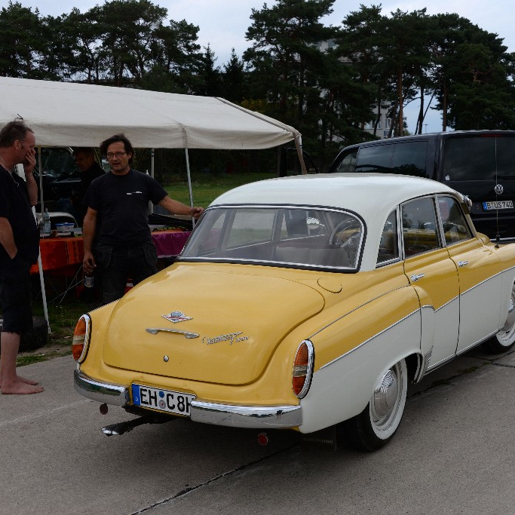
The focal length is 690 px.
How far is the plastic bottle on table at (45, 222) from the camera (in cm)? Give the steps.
Edge pixels: (44, 210), (46, 236)
True span ≈ 36.1 cm
Apparent span = sqrt((46 - 44)^2 + (236 - 210)^2) = 26 px
Depth = focal length * true span / apparent span = 690 * 36.1 / 26 = 958.0 cm
